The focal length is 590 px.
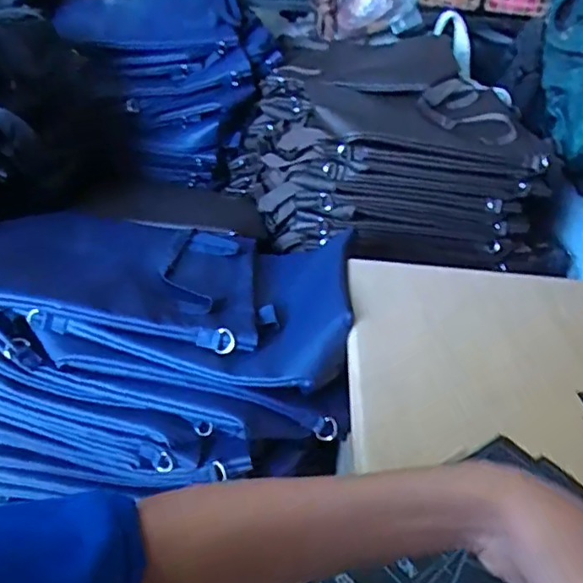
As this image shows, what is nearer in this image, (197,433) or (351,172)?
(197,433)

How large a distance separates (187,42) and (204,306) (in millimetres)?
726

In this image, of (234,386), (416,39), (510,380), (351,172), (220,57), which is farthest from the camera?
(416,39)

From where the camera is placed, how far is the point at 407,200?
93.7 centimetres

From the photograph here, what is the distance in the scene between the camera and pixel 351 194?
931 millimetres

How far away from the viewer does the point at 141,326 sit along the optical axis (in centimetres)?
63.0

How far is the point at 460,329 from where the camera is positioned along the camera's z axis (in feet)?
2.042

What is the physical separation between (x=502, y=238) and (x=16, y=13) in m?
0.978

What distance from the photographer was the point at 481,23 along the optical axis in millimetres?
1418

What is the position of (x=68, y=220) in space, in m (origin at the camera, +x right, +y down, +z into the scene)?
(-0.338, -0.107, 0.895)

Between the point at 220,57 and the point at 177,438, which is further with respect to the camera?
the point at 220,57

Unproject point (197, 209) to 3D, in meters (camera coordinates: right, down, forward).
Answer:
(-0.188, -0.163, 1.179)

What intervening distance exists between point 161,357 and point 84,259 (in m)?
0.235

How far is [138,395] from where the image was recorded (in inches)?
24.99

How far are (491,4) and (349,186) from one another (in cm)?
78.0

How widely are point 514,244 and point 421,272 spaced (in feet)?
1.289

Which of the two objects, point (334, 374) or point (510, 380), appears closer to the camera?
point (510, 380)

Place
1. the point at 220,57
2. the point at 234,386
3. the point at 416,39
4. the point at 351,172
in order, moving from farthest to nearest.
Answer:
the point at 416,39 → the point at 220,57 → the point at 351,172 → the point at 234,386

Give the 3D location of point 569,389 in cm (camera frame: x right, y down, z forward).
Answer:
(26.3, 9.2, 56.3)

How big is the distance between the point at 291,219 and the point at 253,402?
43.5 cm

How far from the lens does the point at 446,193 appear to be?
93.1cm

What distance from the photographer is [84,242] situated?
2.683 feet

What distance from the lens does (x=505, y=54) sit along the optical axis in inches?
56.10
